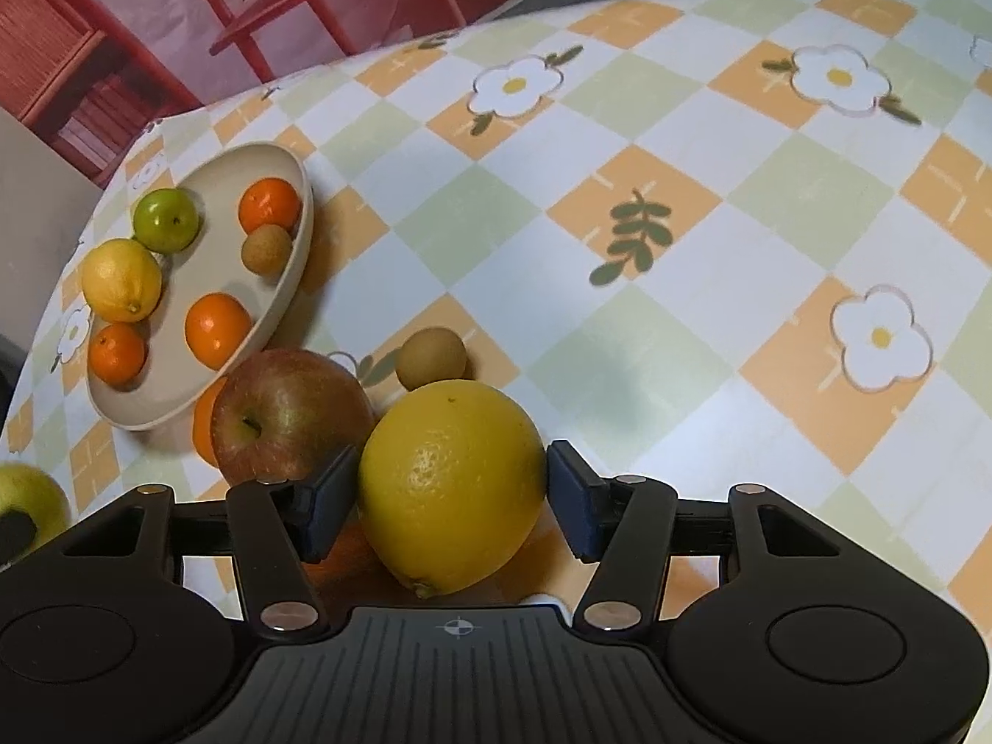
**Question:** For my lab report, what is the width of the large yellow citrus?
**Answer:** 51 mm

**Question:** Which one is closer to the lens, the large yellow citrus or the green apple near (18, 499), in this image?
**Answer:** The large yellow citrus

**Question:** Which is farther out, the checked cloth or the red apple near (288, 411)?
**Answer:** The checked cloth

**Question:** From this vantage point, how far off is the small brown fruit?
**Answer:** 205 mm

